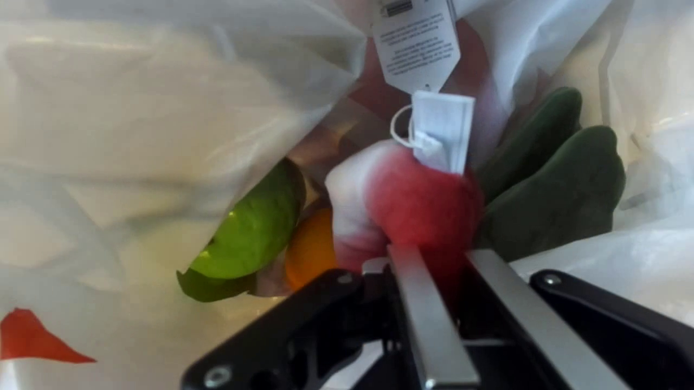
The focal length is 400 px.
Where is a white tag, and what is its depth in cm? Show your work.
Position in the image: (444, 127)
Edge pixels: (425, 165), (436, 92)
Size in pixels = √((436 - 425)² + (165 - 92)²) = 74 px
True size ≈ 2.4 cm
Distance from the camera = focal length × true size / size in pixels = 400 × 2.4 / 74 = 13.0 cm
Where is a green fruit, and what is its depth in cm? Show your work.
Position in the image: (255, 233)
Edge pixels: (218, 278), (300, 174)
Size in pixels = √((300 - 218)² + (278 - 174)²) = 132 px
True size ≈ 7.4 cm
Distance from the camera = focal length × true size / size in pixels = 400 × 7.4 / 132 = 22.4 cm
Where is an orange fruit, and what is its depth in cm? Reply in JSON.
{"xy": [312, 249], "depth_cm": 22.0}
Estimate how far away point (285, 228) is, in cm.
22.0
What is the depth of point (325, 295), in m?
0.108
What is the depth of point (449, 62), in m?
0.183
